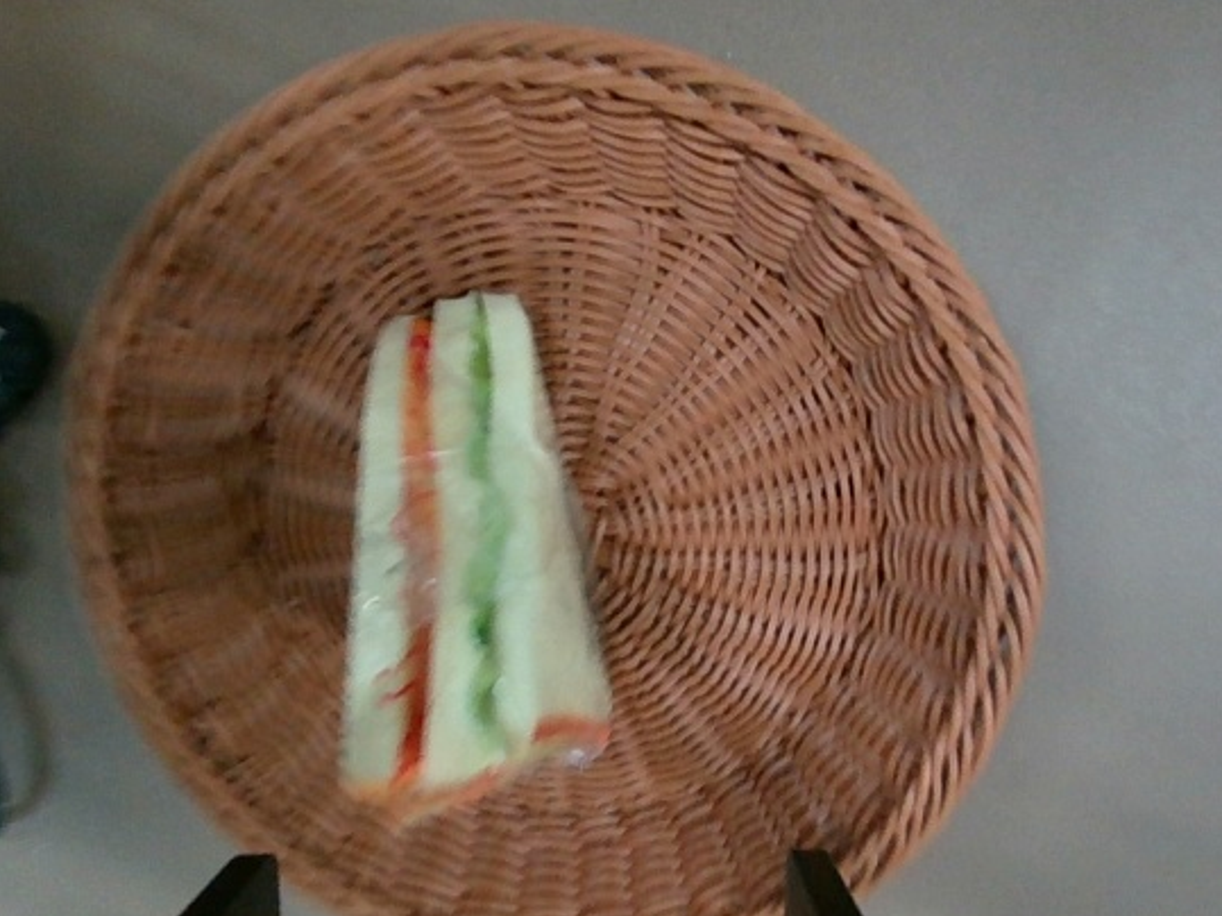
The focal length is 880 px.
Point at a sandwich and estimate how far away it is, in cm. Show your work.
Location: (465, 565)
Endpoints: (352, 556), (581, 556)
Size in pixels = 581 − 352 = 229 px
Real size ≈ 6.1 cm
Depth = focal length × real size / size in pixels = 880 × 6.1 / 229 = 23.4 cm
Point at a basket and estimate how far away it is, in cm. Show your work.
Location: (880, 416)
Endpoints: (146, 222), (966, 782)
Size in pixels = √((966 − 146)² + (782 − 222)²) = 993 px
Real size ≈ 28.6 cm
Depth = focal length × real size / size in pixels = 880 × 28.6 / 993 = 25.3 cm
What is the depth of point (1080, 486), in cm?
29.1
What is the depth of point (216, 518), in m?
0.298
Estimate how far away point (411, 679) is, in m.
0.212
